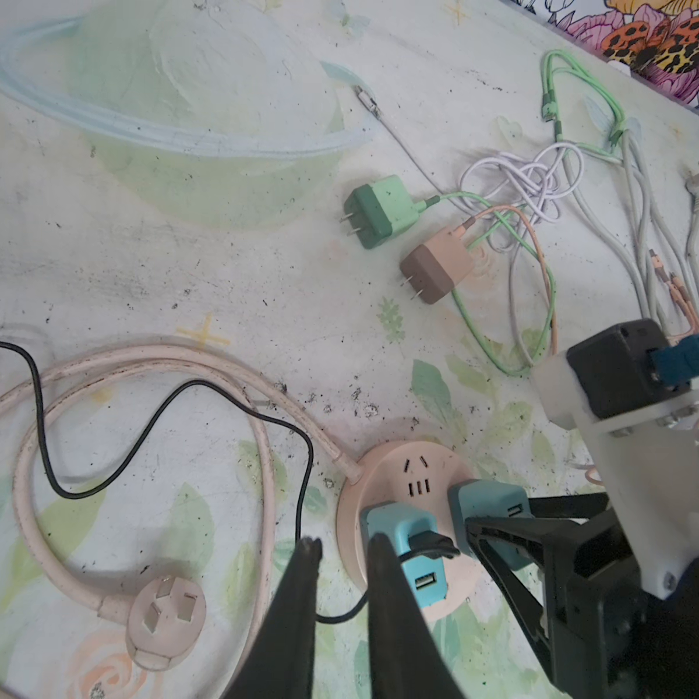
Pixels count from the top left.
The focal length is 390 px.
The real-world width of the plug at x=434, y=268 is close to 5.2 centimeters.
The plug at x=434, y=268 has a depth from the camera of 30.6 centimeters.
